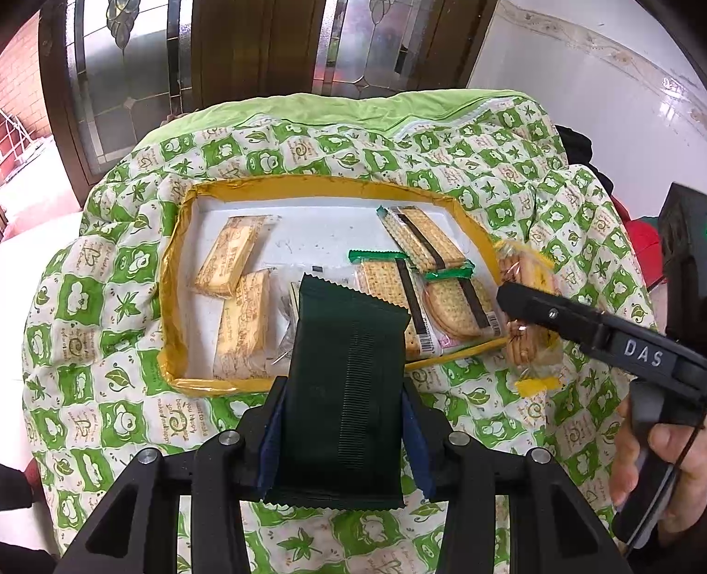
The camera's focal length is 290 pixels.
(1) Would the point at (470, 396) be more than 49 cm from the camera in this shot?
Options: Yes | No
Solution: No
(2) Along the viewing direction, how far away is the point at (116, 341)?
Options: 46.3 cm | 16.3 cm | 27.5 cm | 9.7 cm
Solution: 16.3 cm
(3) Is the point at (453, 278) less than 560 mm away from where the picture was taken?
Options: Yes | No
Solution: Yes
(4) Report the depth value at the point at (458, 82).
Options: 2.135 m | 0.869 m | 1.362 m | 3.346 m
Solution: 0.869 m
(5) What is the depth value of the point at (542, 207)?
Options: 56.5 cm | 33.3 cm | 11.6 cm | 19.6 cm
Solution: 33.3 cm
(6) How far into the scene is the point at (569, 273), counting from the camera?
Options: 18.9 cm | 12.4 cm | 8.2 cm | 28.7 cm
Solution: 28.7 cm
